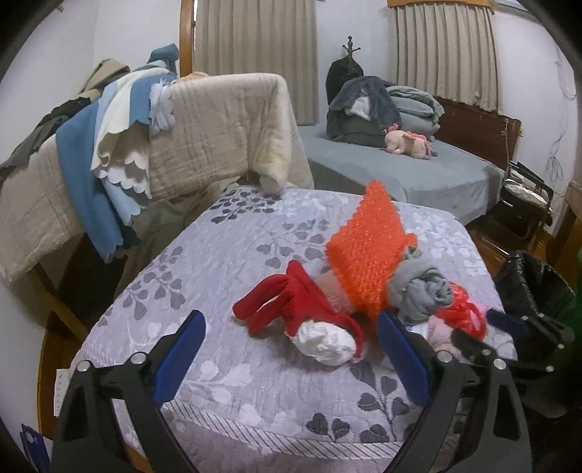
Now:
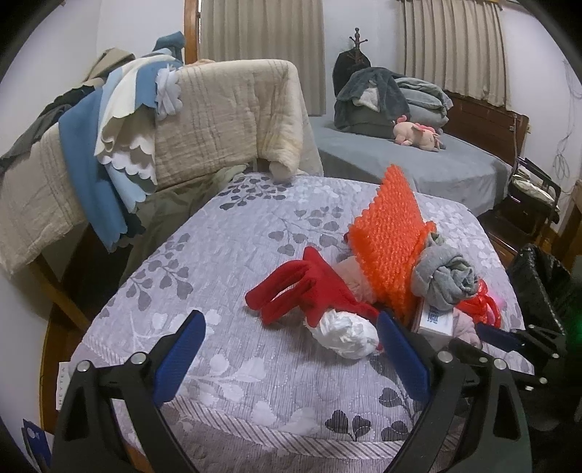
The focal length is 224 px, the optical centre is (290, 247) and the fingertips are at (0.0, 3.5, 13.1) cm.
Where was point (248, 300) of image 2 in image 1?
[235, 311]
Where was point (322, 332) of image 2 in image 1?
[301, 341]
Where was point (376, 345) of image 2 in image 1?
[353, 352]
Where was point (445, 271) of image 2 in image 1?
[417, 284]
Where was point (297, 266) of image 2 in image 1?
[278, 280]
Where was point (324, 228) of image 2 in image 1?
[310, 241]
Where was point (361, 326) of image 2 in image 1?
[336, 336]
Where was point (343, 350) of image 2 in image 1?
[321, 358]
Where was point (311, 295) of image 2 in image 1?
[290, 307]
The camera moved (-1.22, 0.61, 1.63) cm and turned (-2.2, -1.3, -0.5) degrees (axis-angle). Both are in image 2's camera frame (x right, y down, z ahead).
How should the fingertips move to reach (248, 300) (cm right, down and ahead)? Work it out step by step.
In image 1: (235, 311)
Lens distortion: small
Corrected for the turn = (235, 311) rotated by (2.2, 1.3, 0.5) degrees = (240, 301)
Disparity in x = 240 - 248 = -8 px, too small to triangulate
Depth by eye ≈ 21.4 cm
Right of the camera ≈ -4.2 cm
Down from the camera ≈ 5.2 cm
Offset = (right, down, depth) - fingertips = (-4.2, 5.2, 21.4) - (0.0, 3.5, 13.1) = (-4.2, 1.7, 8.3) cm
Is that point where the fingertips would close? no
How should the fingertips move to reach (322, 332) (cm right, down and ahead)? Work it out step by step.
In image 1: (301, 341)
Lens distortion: too large to triangulate
Depth by eye ≈ 15.9 cm
Right of the camera ≈ 2.4 cm
Down from the camera ≈ 6.4 cm
Offset = (right, down, depth) - fingertips = (2.4, 6.4, 15.9) - (0.0, 3.5, 13.1) = (2.4, 2.9, 2.8) cm
Is that point where the fingertips would close? no
